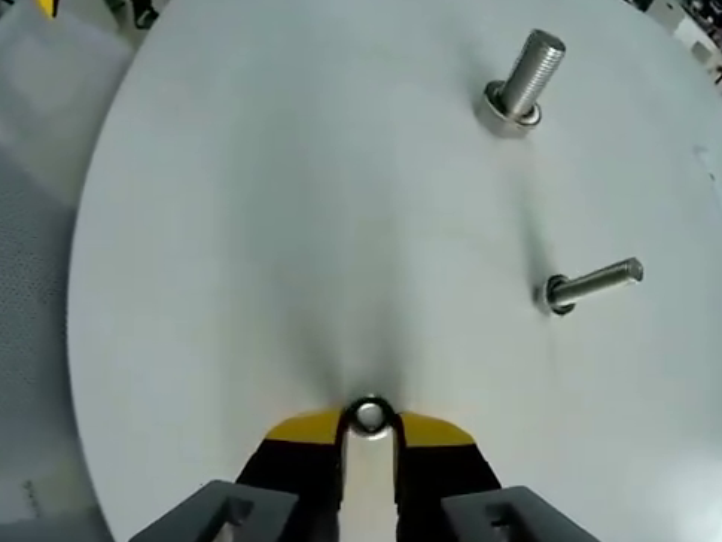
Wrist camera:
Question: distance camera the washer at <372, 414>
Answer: 12.1 centimetres.

